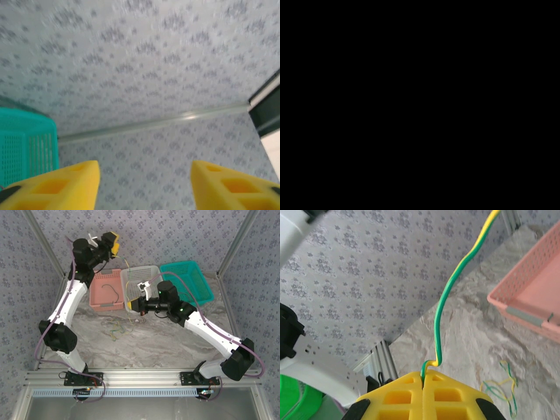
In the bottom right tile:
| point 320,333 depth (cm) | 63 |
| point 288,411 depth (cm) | 63 |
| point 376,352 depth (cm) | 72 |
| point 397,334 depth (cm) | 76 |
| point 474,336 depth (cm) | 48 |
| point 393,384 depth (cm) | 8 |
